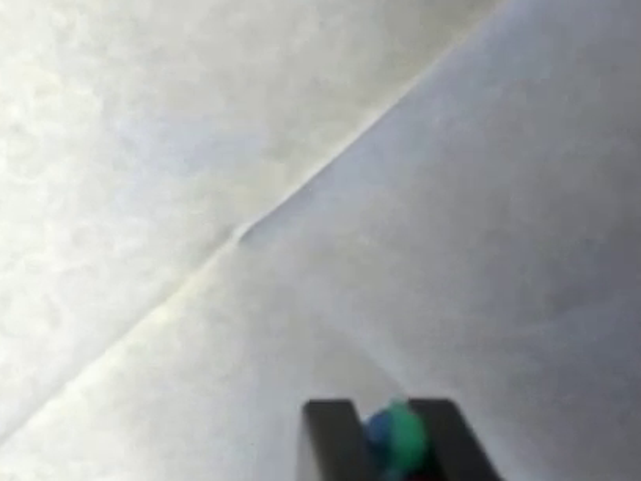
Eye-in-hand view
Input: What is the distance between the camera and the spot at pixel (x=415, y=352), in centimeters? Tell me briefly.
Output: Along the camera's viewing axis, the spot at pixel (x=415, y=352) is 24.7 cm out.
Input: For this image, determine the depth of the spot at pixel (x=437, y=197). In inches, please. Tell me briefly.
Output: The distance from the camera to the spot at pixel (x=437, y=197) is 9.2 in.
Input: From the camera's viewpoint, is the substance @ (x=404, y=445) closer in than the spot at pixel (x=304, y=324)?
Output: Yes
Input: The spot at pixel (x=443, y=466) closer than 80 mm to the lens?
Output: No
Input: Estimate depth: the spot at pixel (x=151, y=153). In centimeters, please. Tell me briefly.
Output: The camera sees the spot at pixel (x=151, y=153) at a depth of 22.7 cm.
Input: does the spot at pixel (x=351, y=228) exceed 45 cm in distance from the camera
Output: No
